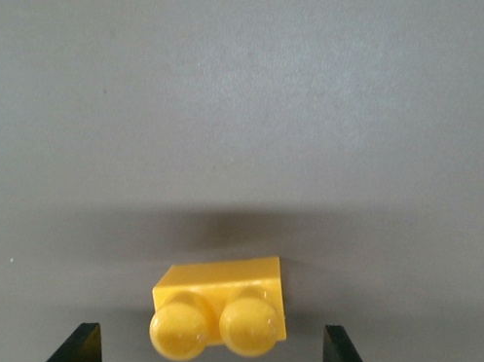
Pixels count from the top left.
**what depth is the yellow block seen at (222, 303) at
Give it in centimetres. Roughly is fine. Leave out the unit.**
18

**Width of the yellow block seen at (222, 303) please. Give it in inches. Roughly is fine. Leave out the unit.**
2

